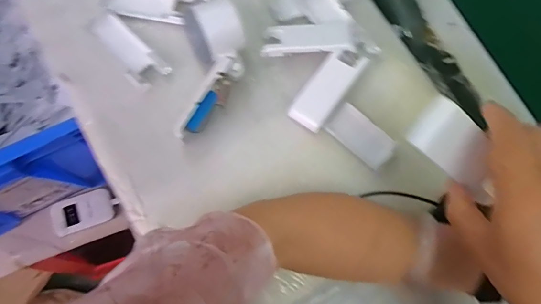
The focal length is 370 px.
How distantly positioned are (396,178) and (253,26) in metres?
0.23

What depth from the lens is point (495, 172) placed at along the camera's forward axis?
0.23 metres

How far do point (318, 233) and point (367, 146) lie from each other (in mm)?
122

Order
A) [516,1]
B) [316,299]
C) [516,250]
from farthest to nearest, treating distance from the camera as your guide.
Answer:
[516,1] > [316,299] > [516,250]

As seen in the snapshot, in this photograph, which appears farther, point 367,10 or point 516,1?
point 516,1

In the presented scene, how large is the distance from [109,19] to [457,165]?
38.3cm

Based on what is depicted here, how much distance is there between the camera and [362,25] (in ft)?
1.38

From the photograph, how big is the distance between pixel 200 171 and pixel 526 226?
0.28 meters

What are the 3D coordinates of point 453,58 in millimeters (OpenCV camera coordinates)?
(218, -110, 435)

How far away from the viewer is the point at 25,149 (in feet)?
1.43

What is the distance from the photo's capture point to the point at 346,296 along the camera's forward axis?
365mm

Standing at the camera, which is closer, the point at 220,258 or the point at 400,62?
the point at 220,258

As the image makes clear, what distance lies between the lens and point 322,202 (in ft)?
1.04

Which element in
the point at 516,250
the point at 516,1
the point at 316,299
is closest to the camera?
the point at 516,250

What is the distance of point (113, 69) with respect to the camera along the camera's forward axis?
401 millimetres

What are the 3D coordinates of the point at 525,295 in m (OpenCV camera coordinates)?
(0.146, 0.082, 0.207)

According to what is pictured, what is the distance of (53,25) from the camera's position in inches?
17.39

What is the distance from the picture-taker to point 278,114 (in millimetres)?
393

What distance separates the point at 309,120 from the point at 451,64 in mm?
192

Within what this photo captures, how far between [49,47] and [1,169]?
0.15m

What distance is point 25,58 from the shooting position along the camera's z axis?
0.65m

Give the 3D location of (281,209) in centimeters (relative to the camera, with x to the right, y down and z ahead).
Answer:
(1.0, 4.9, 31.9)

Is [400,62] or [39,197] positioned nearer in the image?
[400,62]
